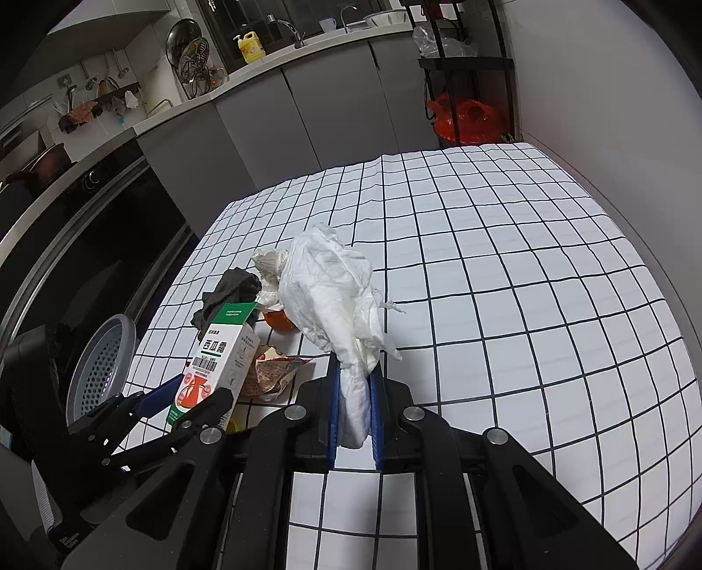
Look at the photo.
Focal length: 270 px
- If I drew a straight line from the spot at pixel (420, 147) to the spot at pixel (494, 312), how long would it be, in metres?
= 1.020
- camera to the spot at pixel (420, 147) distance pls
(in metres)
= 0.976
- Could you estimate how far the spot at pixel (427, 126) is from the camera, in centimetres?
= 89.6
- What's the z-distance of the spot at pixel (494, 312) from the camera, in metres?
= 0.201
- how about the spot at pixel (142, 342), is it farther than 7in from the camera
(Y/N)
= Y
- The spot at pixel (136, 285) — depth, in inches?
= 22.4
